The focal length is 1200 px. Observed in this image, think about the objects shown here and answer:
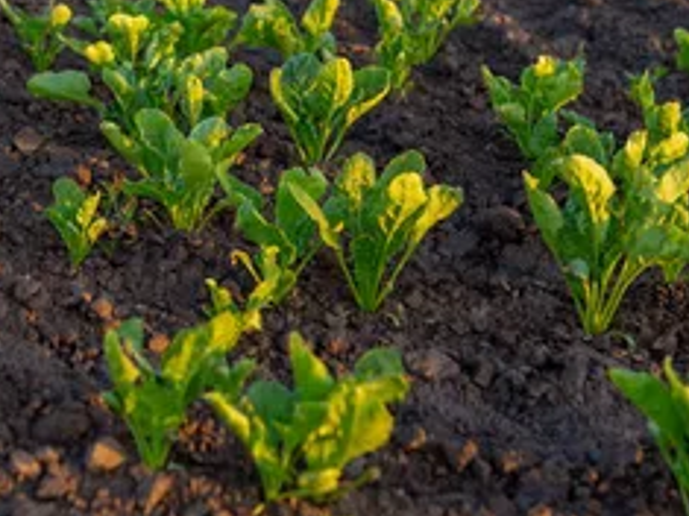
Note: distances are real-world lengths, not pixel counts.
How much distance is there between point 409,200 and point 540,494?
90 centimetres

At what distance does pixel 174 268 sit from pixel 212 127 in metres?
0.45

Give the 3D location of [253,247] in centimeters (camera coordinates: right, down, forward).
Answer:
(-29, -3, 386)

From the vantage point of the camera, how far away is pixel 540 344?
358cm

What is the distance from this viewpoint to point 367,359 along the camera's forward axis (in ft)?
8.85

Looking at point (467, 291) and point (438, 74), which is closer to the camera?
point (467, 291)

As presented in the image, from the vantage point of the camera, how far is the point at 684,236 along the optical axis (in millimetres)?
3378

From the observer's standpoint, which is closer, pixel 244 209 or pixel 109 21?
pixel 244 209

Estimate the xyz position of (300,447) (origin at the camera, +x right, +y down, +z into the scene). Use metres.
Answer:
(-0.11, 0.44, 2.86)

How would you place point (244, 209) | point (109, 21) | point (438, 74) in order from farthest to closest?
1. point (438, 74)
2. point (109, 21)
3. point (244, 209)

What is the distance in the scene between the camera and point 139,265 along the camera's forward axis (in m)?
3.66

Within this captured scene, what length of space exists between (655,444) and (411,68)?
2.63 meters

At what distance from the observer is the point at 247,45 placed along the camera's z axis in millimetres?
5298

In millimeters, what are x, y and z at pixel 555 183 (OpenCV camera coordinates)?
(743, -270, 4443)

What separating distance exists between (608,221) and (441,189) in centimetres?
50

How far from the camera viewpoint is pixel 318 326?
3.47 m

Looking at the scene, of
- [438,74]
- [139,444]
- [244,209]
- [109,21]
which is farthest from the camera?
[438,74]

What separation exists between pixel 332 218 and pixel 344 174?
0.14 metres

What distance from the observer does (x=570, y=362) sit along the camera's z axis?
11.4ft

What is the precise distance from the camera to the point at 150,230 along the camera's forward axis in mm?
3829

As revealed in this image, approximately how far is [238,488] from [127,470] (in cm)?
26

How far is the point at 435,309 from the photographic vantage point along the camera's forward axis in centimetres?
369

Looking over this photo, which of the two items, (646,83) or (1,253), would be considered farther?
(646,83)
